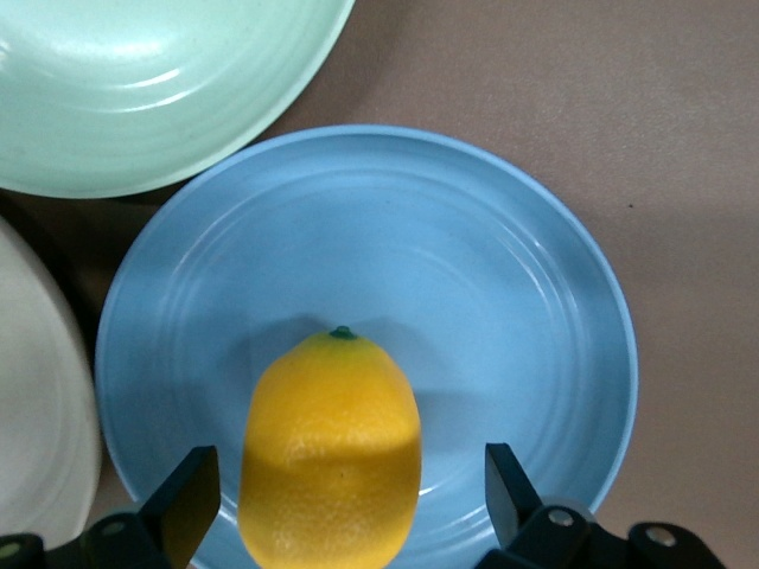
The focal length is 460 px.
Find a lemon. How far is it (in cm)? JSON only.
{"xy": [330, 477], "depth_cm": 12.6}
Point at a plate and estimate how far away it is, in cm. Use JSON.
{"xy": [404, 236], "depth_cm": 16.8}
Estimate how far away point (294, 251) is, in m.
0.170
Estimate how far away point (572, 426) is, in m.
0.177
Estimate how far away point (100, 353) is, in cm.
15.8
